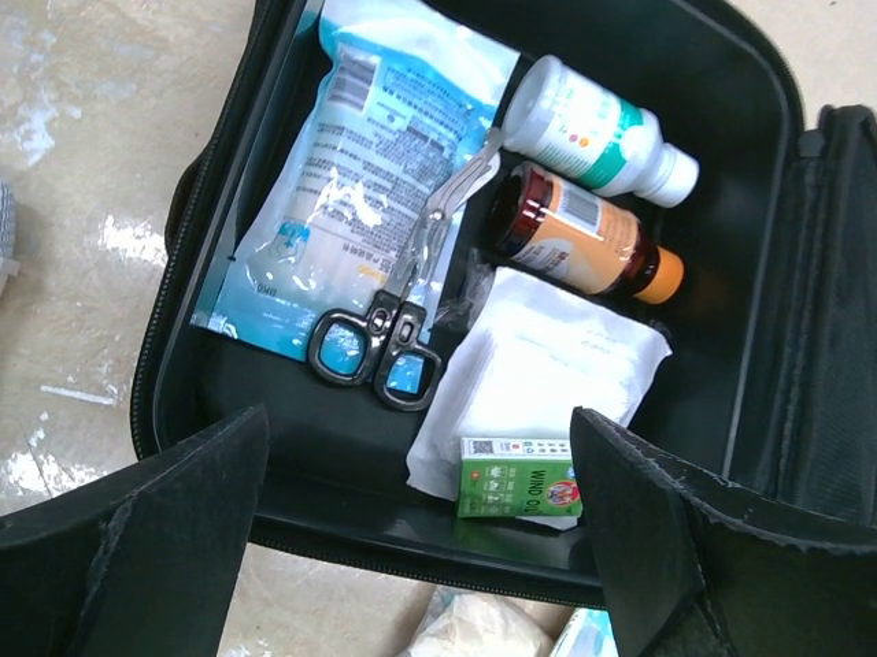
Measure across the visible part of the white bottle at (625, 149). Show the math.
Actual size ≈ 10.4 cm
Edges: (514, 94), (694, 184)
Apparent size = √((694 − 514)² + (184 − 94)²) = 201 px
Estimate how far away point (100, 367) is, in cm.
21.5
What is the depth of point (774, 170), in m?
0.242
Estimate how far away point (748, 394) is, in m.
0.225
